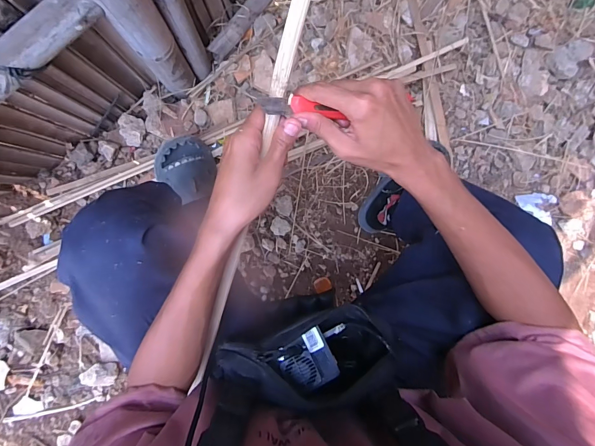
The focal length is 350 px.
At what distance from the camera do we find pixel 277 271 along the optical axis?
36.64 inches

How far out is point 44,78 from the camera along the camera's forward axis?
1.836 ft

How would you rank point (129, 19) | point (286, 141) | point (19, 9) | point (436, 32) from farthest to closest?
point (436, 32) → point (129, 19) → point (19, 9) → point (286, 141)

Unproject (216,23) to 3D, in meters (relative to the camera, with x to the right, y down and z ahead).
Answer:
(-0.188, -0.458, 0.770)

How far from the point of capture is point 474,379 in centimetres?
39.3

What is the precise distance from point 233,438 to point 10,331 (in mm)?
765

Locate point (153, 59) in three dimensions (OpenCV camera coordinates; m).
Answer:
(-0.273, -0.310, 0.634)

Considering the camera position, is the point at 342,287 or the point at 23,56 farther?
the point at 342,287

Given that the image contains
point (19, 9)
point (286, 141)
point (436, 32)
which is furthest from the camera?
point (436, 32)

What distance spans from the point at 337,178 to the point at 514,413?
672 millimetres

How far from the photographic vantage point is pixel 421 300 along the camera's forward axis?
53.5 cm

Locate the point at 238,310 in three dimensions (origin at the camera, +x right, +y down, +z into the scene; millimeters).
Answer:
(-99, 144, 590)

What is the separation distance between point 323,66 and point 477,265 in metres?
0.63

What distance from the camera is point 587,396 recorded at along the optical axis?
33.1 cm

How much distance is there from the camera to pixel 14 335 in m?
0.80

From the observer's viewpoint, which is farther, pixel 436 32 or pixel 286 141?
pixel 436 32

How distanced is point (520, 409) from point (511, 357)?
0.187 feet

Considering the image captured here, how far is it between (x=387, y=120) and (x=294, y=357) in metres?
0.30

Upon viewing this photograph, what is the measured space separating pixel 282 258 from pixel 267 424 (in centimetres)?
57.2

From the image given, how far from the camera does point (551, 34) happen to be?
0.93m

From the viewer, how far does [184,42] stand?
0.67m

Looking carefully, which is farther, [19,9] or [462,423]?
[19,9]

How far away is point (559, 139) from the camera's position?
0.94 m
